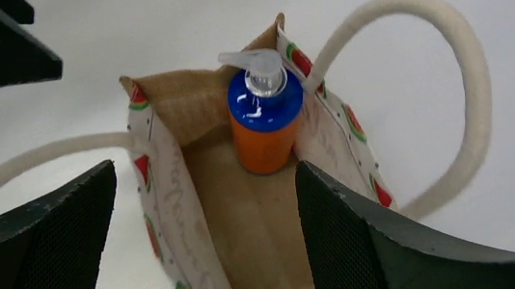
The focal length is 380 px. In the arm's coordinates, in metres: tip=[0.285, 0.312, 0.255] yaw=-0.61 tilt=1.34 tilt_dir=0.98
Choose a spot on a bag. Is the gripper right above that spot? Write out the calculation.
Bag: pixel (224, 223)
Where the gripper would land: (226, 249)
Error right in the image: about -0.003 m
Error up in the image: about 0.025 m
Image right, in the arm's axes = (cos(yaw), sin(yaw)) = (cos(-0.61), sin(-0.61)) = (0.820, -0.573)
Image up, in the arm's axes = (-sin(yaw), cos(yaw)) = (0.573, 0.820)
Move = error right * image right + error up * image up = -0.003 * (0.820, -0.573) + 0.025 * (0.573, 0.820) = (0.012, 0.022) m
Goal = tip + move = (0.285, 0.312) + (0.012, 0.022) = (0.297, 0.334) m
Length of the move = sqrt(0.012^2 + 0.022^2) = 0.025 m
Lined up (within 0.02 m)? 0.025 >= 0.02, so no
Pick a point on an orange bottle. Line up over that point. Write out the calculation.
Orange bottle: pixel (264, 95)
Where the gripper would land: (226, 249)
Error right in the image: about 0.032 m
Error up in the image: about 0.081 m
Image right, in the arm's axes = (cos(yaw), sin(yaw)) = (cos(-0.61), sin(-0.61)) = (0.820, -0.573)
Image up, in the arm's axes = (-sin(yaw), cos(yaw)) = (0.573, 0.820)
Move = error right * image right + error up * image up = 0.032 * (0.820, -0.573) + 0.081 * (0.573, 0.820) = (0.073, 0.048) m
Goal = tip + move = (0.285, 0.312) + (0.073, 0.048) = (0.358, 0.360) m
Length of the move = sqrt(0.073^2 + 0.048^2) = 0.087 m
Already lined up (within 0.02 m)? 0.087 >= 0.02, so no
